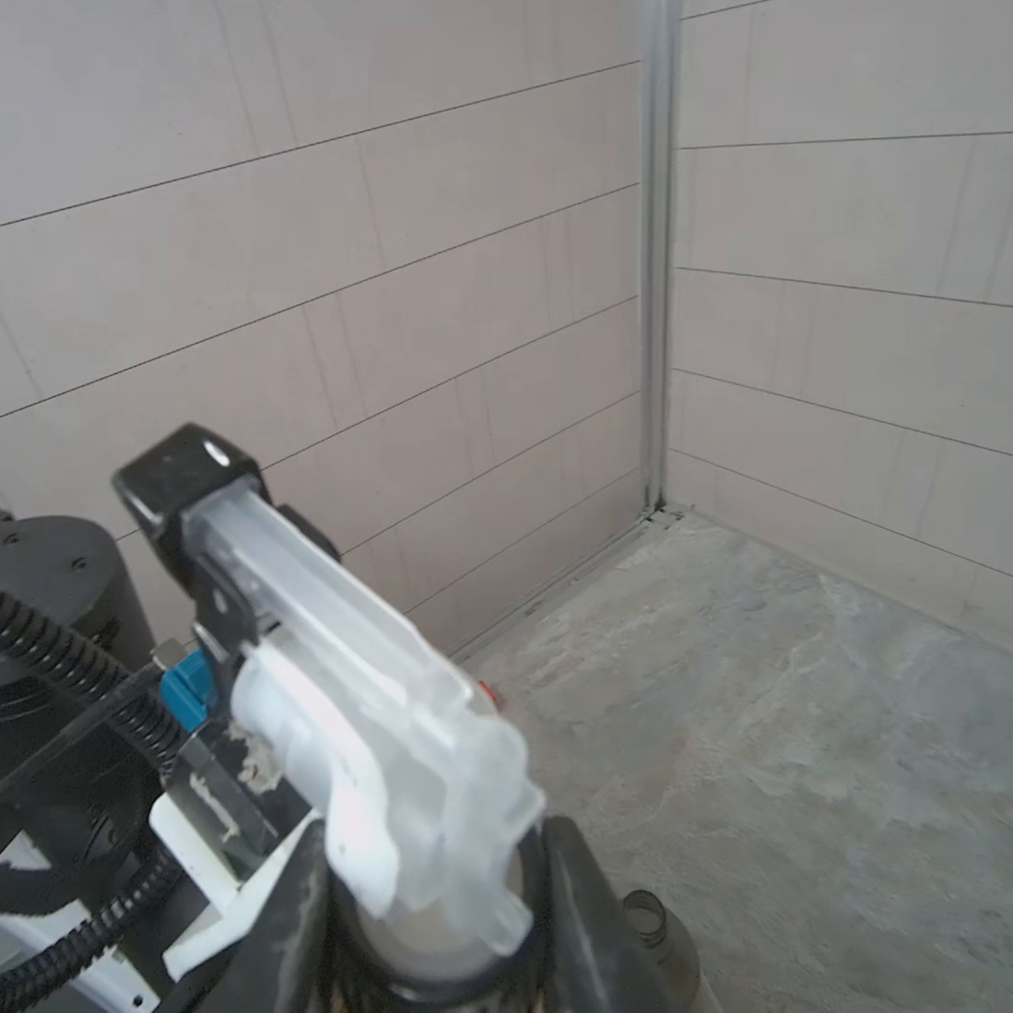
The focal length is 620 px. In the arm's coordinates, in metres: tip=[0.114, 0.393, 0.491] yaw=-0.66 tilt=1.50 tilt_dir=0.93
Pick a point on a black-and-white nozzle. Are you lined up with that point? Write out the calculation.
Black-and-white nozzle: at (362, 721)
Where the gripper would land if lowered straight down: (439, 848)
Gap right in the image ≈ -0.003 m
Gap up in the image ≈ -0.003 m
Image right, in the arm's axes = (cos(yaw), sin(yaw)) = (cos(-0.66), sin(-0.66)) = (0.790, -0.613)
Image up, in the arm's axes = (-sin(yaw), cos(yaw)) = (0.613, 0.790)
Move = gap right × image right + gap up × image up = -0.003 × (0.790, -0.613) + (-0.003) × (0.613, 0.790) = (-0.004, -0.001) m
Goal = tip + move = (0.114, 0.393) + (-0.004, -0.001) = (0.110, 0.392) m
Length of the move = √((-0.004)² + (-0.001)²) = 0.004 m
Lined up (within 0.02 m)? 0.004 < 0.02, so yes
